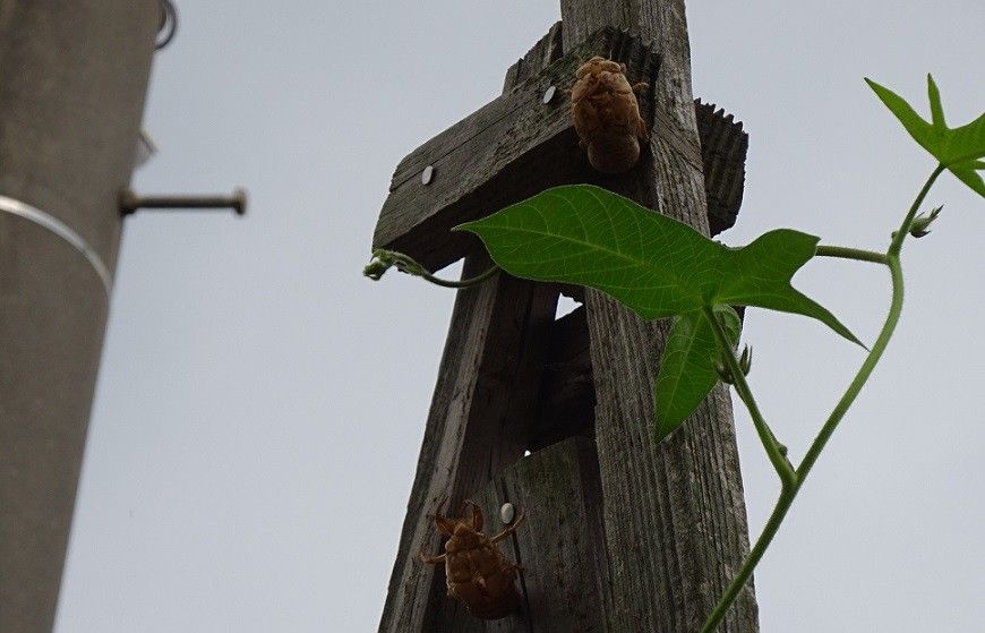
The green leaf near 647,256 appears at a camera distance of 40.4 centimeters.
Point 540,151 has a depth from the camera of 54.7 centimeters.
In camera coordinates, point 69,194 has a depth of 28.0 centimeters.
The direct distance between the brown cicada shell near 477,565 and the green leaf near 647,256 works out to 12.3 centimeters.
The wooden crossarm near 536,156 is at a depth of 55.0 centimeters.
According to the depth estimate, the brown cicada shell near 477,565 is 49.8 centimeters from the camera.
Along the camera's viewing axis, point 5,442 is 26.6 centimeters out.
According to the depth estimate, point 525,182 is 55.9 centimeters from the camera.
